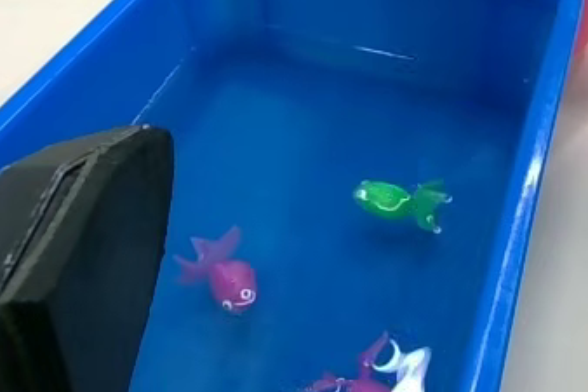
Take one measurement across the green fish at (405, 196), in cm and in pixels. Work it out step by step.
True span ≈ 3.4 cm
Endpoints: (360, 183), (436, 206)
Span in the image = √((436 − 360)² + (206 − 183)²) = 79 px
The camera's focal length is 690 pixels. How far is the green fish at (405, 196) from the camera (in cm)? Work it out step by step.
Depth = focal length × true span / span in the image = 690 × 3.4 / 79 = 29.7 cm
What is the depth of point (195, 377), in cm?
24.2
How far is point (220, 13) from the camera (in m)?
0.354
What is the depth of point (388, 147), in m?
0.328
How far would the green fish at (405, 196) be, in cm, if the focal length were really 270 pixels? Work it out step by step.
Depth = focal length × true span / span in the image = 270 × 3.4 / 79 = 11.6 cm
